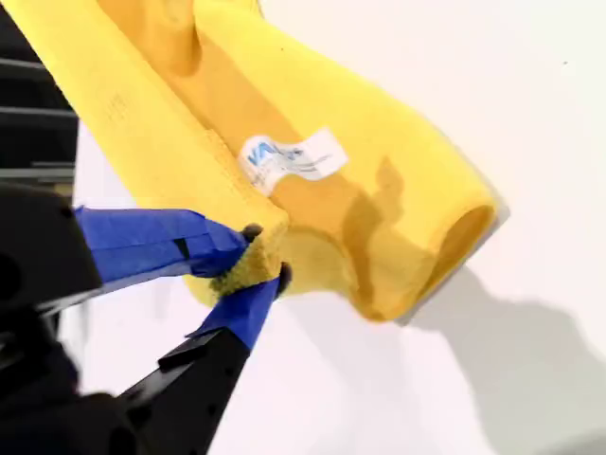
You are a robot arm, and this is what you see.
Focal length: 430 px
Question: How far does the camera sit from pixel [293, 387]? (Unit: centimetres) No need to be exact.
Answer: 26

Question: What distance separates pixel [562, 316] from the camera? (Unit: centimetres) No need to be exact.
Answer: 15

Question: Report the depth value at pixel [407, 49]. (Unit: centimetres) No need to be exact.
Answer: 19

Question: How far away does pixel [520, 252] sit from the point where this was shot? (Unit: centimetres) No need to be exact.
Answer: 16

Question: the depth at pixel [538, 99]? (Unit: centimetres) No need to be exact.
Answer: 16

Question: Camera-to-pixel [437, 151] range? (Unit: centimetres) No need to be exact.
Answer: 17

